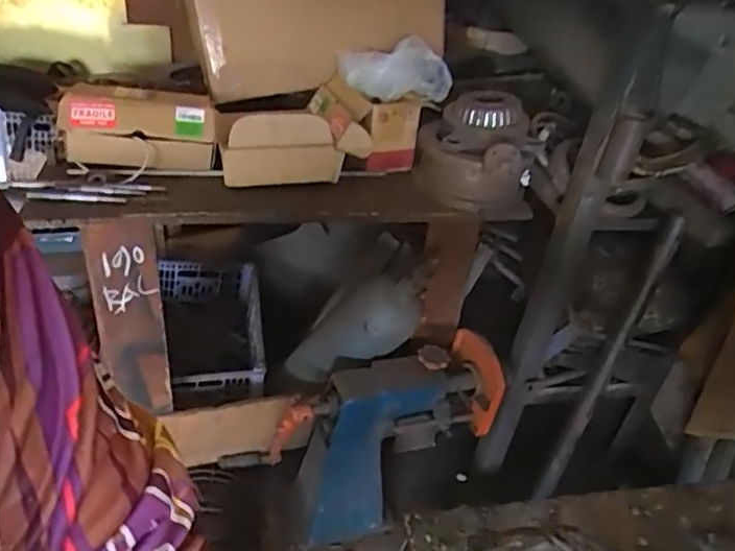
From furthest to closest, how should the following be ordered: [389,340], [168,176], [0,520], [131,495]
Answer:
1. [389,340]
2. [168,176]
3. [131,495]
4. [0,520]

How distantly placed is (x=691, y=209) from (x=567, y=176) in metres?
0.23

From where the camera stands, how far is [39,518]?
0.723 ft

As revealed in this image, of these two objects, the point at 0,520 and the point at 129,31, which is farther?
the point at 129,31

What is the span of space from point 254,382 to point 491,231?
67.5 cm

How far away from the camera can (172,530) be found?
10.75 inches

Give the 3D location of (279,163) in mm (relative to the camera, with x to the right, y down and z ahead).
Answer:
(-161, -205, 1138)

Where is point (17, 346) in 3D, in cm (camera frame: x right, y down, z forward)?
(-12.1, 2.5, 21.2)

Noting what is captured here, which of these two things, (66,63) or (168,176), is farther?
(66,63)

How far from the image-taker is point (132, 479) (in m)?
0.26

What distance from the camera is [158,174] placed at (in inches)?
45.76

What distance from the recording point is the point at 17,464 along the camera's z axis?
213 millimetres

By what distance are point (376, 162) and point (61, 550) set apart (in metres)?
1.09

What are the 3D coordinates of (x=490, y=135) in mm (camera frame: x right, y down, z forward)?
(222, -255, 1151)

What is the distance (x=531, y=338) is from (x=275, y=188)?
0.64 m

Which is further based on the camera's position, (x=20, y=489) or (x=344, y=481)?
(x=344, y=481)

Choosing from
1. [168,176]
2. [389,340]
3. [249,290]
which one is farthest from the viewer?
[249,290]

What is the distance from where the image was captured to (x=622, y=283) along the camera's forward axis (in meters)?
1.44

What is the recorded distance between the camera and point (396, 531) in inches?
60.22

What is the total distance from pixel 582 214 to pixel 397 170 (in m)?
0.36

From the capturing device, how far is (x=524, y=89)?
1.69m

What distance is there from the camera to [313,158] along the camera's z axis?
112.8 cm

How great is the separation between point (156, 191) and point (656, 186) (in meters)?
0.92
